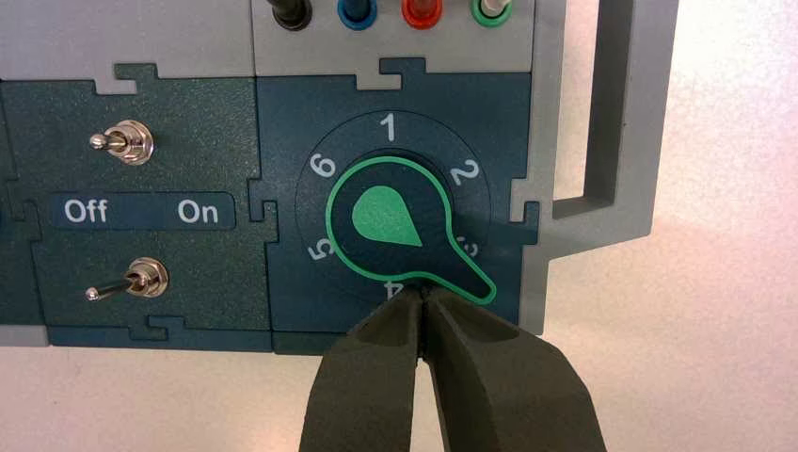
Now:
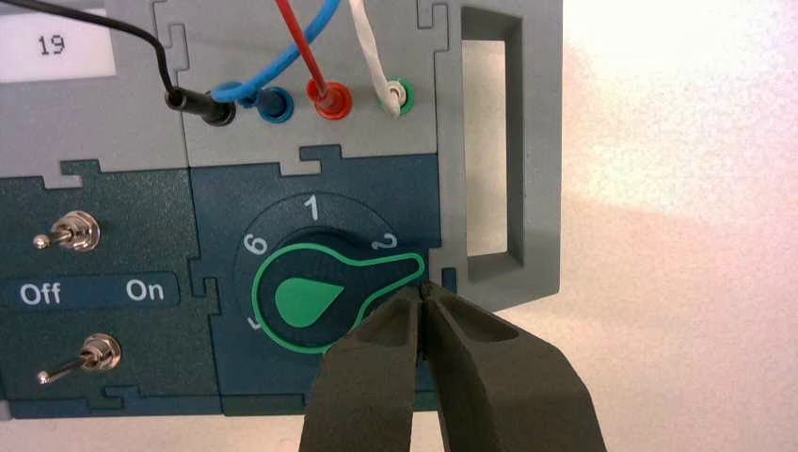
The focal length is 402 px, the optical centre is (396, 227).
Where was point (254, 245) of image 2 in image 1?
[321, 166]
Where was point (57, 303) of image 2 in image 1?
[103, 222]
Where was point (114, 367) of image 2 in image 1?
[160, 294]
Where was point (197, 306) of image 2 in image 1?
[253, 232]
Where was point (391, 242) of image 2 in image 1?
[473, 170]
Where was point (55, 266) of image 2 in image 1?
[103, 180]
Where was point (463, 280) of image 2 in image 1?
[546, 216]
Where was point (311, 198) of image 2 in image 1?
[389, 116]
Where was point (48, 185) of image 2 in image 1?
[100, 90]
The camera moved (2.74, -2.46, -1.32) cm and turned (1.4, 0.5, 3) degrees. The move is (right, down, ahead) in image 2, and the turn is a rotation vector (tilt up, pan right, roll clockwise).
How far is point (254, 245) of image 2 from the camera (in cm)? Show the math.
In image 1: (321, 166)
Lens distortion: small
With the camera's turn undone = (321, 166) rotated by (-1.4, -0.5, -3) degrees = (315, 180)
Disparity in y = 180 − 245 = -65 px
Pixels from centre = 180 − 227 = -47 px
Depth = (focal length × move down − pixels from centre × move ahead) / disparity = (402 × (-2.46) − (-47) × (-1.32)) / (-65) = (-988.92 − 62.04) / (-65) = -1050.96 / (-65) = 16.2 cm
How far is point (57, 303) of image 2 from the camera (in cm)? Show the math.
In image 1: (103, 222)
Lens distortion: small
With the camera's turn undone = (103, 222) rotated by (-1.4, -0.5, -3) degrees = (98, 247)
Disparity in y = 247 − 303 = -56 px
Pixels from centre = 247 − 227 = 20 px
Depth = (focal length × move down − pixels from centre × move ahead) / disparity = (402 × (-2.46) − 20 × (-1.32)) / (-56) = (-988.92 − (-26.4)) / (-56) = -962.52 / (-56) = 17.2 cm
